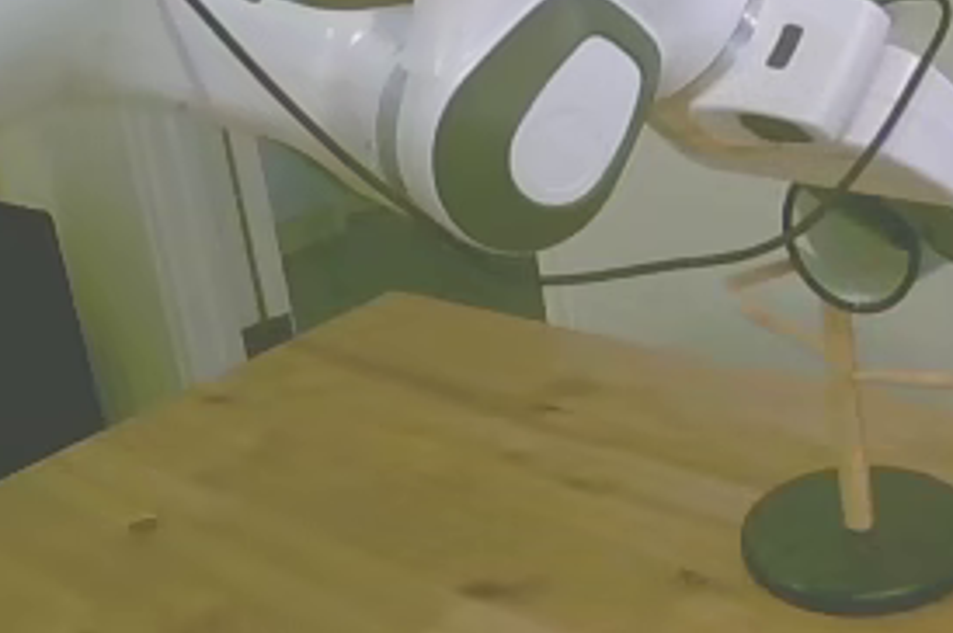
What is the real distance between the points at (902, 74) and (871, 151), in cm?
3.5
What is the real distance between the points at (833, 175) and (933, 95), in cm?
8.8
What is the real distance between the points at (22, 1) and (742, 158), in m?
0.379
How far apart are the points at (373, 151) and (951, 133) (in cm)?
24.5
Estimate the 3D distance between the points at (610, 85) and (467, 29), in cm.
6.0
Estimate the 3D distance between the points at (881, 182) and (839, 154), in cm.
2.5
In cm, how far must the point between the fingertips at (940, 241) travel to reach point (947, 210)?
4.6
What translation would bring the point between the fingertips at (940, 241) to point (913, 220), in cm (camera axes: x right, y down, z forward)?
-2.6, -1.4, -4.9
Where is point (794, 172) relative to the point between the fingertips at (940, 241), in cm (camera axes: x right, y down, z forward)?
-8.6, -3.9, -5.4
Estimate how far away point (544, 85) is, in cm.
52.0
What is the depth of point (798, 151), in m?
0.645
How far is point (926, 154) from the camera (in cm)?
57.6
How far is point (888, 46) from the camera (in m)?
0.582
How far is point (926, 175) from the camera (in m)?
0.578
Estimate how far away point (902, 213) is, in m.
0.680
